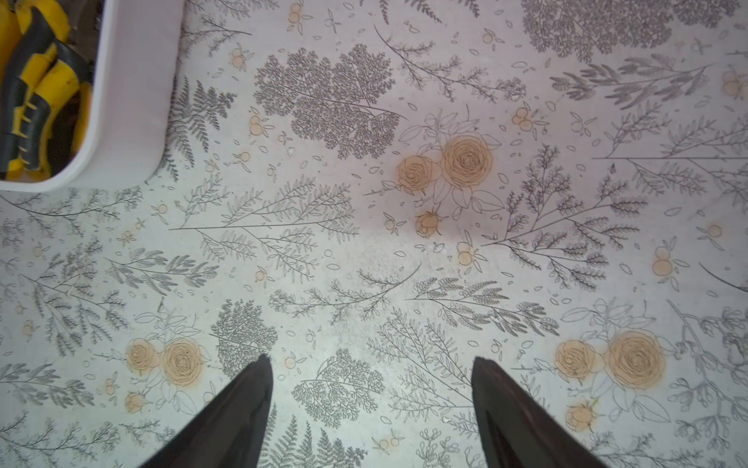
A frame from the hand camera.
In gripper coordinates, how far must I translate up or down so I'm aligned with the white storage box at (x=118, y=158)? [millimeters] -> Up by 45 mm
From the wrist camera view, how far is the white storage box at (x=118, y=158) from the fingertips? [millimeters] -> Roughly 235 mm
